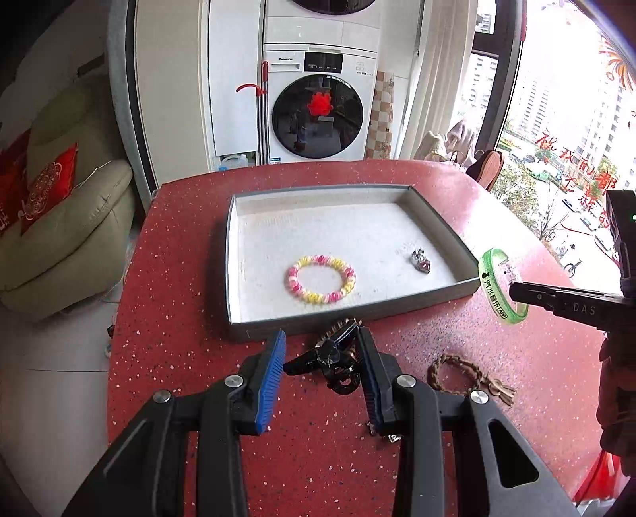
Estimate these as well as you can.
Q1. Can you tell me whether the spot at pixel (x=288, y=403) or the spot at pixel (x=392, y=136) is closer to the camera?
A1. spot at pixel (x=288, y=403)

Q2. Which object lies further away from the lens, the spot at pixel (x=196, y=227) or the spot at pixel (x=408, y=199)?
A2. spot at pixel (x=408, y=199)

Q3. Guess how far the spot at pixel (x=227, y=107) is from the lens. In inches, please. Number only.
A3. 37.9

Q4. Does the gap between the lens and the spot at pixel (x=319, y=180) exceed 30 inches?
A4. No.

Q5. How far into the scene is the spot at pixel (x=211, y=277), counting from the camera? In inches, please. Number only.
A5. 10.6

